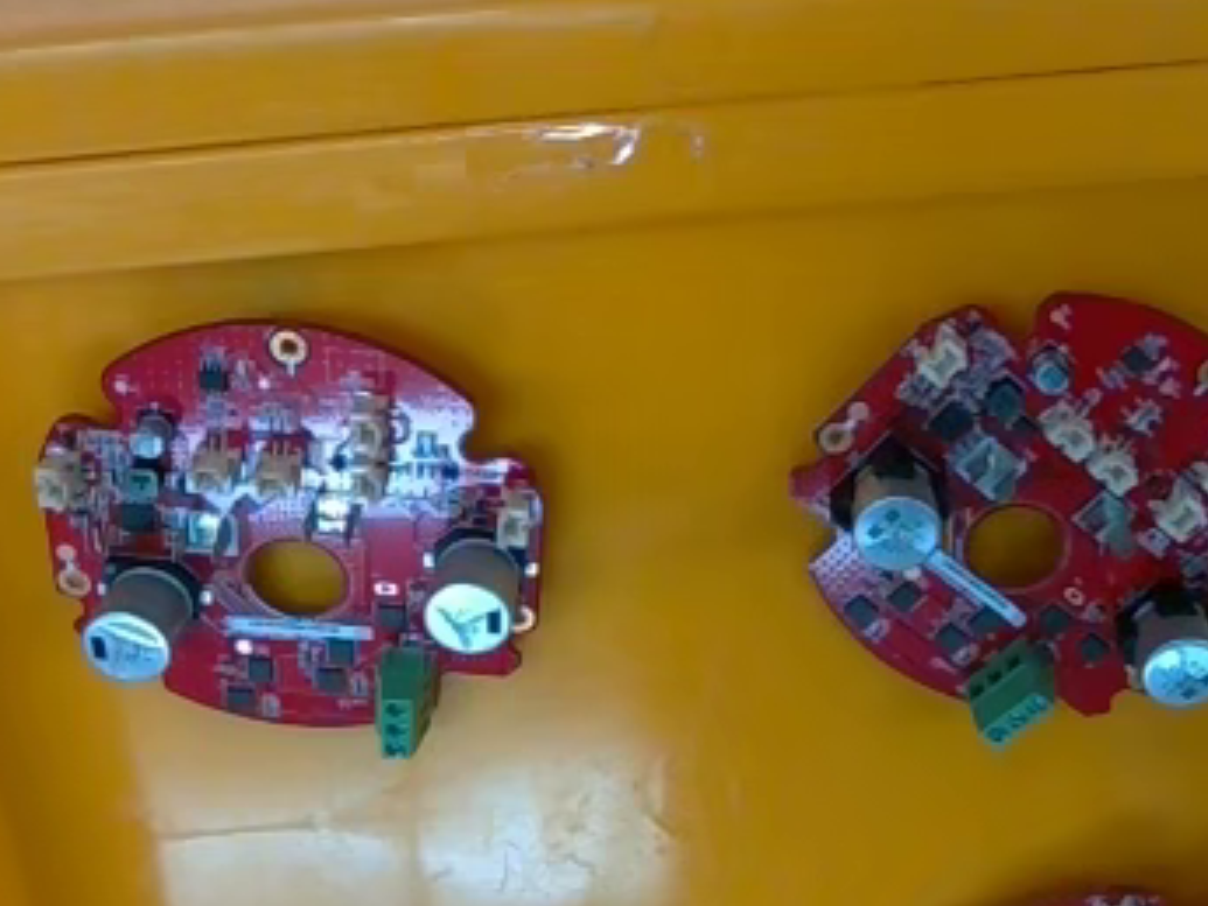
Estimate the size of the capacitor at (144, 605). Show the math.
Physical size ≈ 2.2 cm
Edges: (109, 678), (165, 565)
Size in pixels = √((165 - 109)² + (678 - 565)²) = 126 px
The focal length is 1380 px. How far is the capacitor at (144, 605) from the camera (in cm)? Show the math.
Distance = focal length × physical size / size in pixels = 1380 × 2.2 / 126 = 24.1 cm
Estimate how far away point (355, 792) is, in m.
0.287
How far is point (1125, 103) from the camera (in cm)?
18.0
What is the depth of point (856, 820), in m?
0.295
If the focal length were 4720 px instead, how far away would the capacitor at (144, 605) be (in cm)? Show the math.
Distance = focal length × physical size / size in pixels = 4720 × 2.2 / 126 = 82.4 cm
